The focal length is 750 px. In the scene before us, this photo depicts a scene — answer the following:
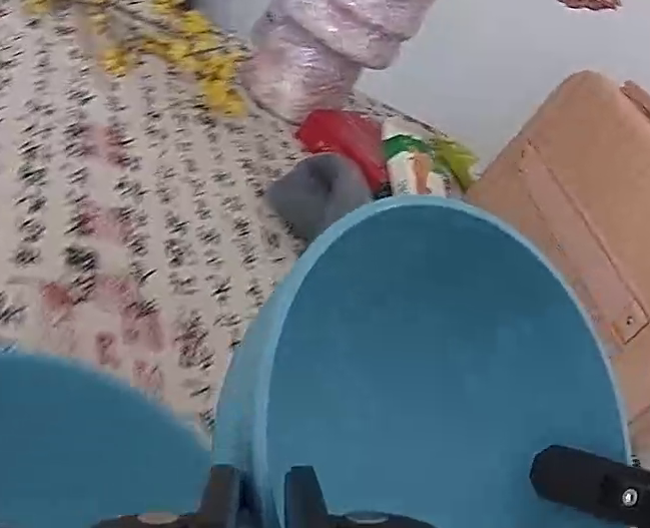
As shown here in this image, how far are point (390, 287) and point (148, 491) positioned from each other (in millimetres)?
125

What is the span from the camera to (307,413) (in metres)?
0.209

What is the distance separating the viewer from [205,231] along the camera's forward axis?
0.533 m

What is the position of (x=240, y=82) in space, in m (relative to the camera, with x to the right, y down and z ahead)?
(-0.086, -0.189, 0.760)

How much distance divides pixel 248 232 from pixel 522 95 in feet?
1.865

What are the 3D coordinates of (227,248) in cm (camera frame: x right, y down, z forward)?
(-6.9, -1.1, 53.2)

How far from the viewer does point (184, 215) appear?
533 millimetres

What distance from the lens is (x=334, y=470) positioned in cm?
21.1

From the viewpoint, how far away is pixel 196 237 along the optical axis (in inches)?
20.58

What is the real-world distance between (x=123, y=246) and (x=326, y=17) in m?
0.339

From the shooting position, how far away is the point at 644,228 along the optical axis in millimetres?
572

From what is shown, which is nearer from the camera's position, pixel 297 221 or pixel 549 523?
pixel 549 523

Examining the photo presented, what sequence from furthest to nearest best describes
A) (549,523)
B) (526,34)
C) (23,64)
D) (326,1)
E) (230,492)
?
(526,34) → (326,1) → (23,64) → (549,523) → (230,492)

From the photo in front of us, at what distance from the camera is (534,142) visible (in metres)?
0.708

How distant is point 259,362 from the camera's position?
0.512ft

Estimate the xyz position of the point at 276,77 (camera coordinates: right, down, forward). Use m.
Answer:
(-0.047, -0.187, 0.734)

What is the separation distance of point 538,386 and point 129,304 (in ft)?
0.895

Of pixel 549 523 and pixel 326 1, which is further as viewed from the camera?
pixel 326 1

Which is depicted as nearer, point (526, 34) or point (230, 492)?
point (230, 492)

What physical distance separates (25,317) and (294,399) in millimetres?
230

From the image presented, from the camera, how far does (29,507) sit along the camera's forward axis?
0.258 metres

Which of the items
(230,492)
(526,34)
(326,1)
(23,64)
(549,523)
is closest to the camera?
(230,492)
